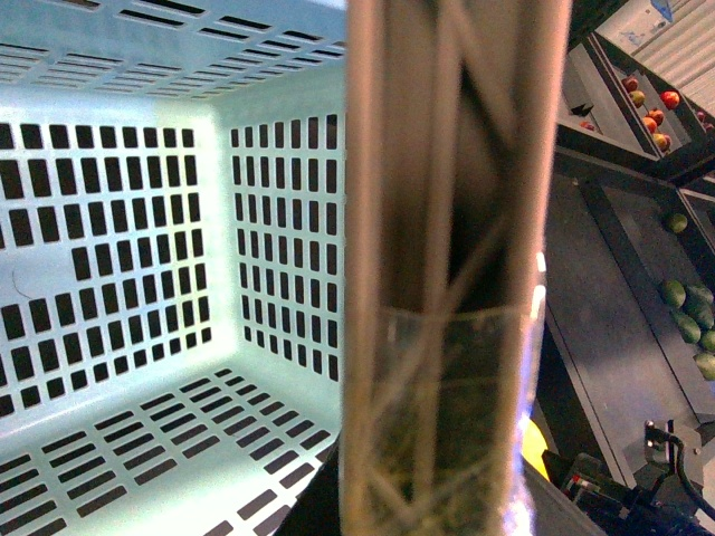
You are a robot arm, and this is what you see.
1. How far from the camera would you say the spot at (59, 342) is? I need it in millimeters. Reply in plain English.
Roughly 285 millimeters from the viewpoint.
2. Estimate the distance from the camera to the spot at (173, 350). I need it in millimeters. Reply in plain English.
It's 348 millimeters away.
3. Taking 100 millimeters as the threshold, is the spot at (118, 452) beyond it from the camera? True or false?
True.
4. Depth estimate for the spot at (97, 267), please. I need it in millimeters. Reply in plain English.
Approximately 292 millimeters.
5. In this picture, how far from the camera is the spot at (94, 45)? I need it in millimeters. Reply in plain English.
About 173 millimeters from the camera.
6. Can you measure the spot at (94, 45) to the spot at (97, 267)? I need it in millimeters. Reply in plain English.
I'd say 162 millimeters.
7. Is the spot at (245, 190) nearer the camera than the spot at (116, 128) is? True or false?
False.
